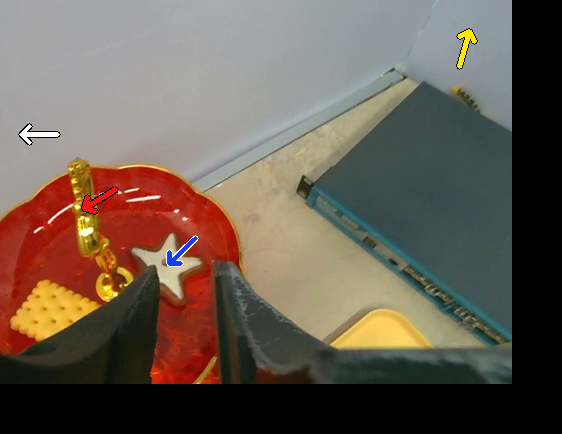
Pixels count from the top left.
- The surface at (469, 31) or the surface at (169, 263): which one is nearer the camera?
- The surface at (169, 263).
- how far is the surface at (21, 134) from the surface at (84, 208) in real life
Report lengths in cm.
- Somewhere around 21.5cm.
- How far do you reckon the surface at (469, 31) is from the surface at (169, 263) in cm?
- The distance is about 63.5cm.
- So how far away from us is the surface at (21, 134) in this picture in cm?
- I'd say 33.6cm.
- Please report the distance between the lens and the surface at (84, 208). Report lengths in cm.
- About 17.9cm.
